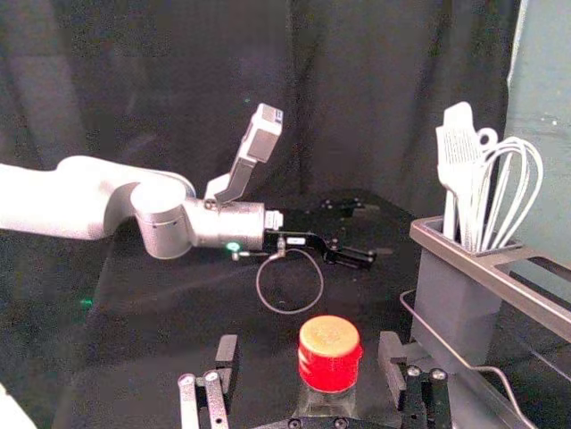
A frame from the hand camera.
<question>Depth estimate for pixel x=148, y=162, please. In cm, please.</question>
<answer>75.1</answer>
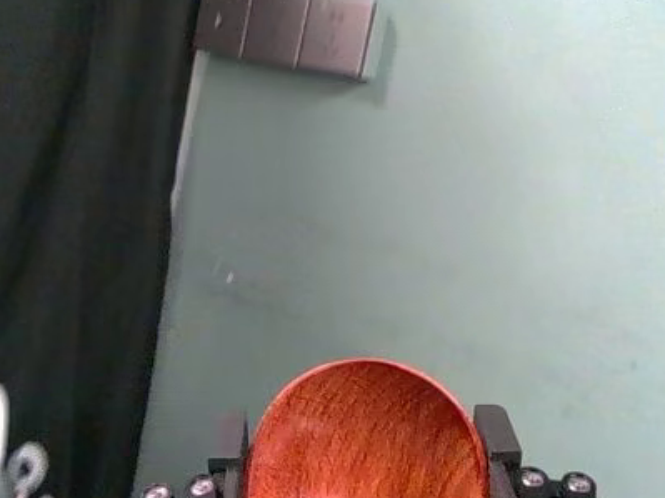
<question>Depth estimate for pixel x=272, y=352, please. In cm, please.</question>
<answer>85.6</answer>
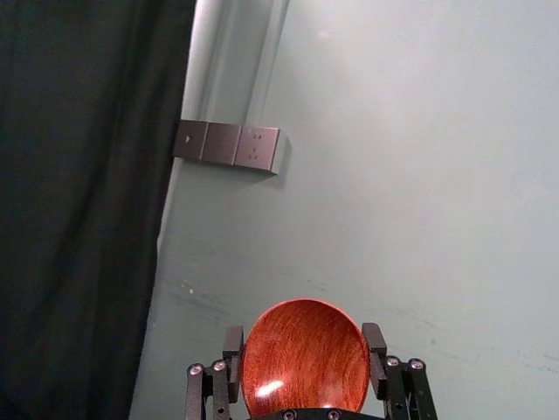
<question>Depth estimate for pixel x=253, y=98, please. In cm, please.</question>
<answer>74.1</answer>
